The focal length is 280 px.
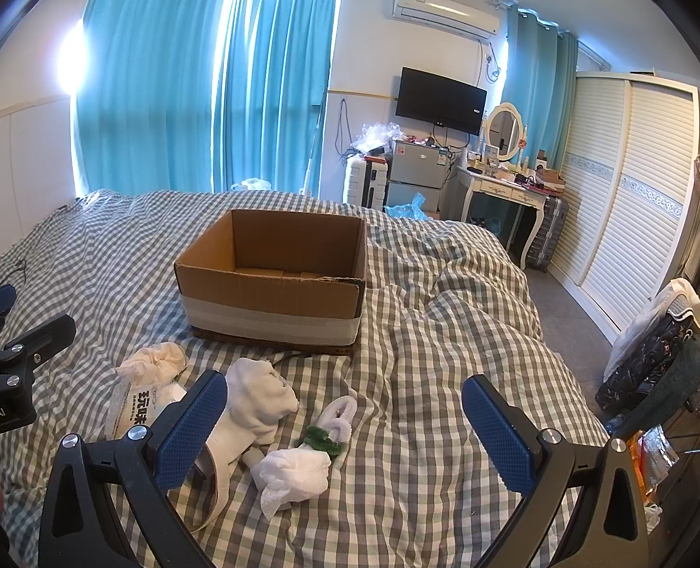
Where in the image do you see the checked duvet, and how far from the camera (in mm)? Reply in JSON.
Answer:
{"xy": [437, 350], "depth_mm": 344}

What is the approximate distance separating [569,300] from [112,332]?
2.625 meters

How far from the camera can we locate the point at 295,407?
244 millimetres

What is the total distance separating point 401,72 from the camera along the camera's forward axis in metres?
1.739

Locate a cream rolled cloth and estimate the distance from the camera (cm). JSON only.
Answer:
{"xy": [156, 358], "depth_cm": 25.3}

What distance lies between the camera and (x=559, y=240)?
2.029 meters

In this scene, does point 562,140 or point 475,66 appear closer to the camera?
point 475,66

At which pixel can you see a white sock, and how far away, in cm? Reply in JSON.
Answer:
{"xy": [259, 396], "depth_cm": 22.5}

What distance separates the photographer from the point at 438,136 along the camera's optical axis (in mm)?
2004

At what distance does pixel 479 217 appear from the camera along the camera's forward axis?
7.234 feet

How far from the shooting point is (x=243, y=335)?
315mm

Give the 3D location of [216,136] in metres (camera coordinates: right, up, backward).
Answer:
(-1.120, 1.262, -1.960)

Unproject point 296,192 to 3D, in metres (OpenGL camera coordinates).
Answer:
(-0.466, 0.812, -2.378)

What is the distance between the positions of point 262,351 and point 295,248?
196 mm

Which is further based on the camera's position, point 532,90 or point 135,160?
point 532,90

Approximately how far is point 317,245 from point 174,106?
1756mm

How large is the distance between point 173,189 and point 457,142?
2203 millimetres

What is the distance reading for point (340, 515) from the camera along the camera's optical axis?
17.6 cm

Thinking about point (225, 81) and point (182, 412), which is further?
point (225, 81)

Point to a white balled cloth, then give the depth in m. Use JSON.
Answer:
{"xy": [296, 477], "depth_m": 0.166}

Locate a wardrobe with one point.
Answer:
(629, 190)

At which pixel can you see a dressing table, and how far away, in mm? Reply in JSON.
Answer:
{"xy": [506, 190], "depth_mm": 1817}

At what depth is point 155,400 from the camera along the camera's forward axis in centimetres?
19.3
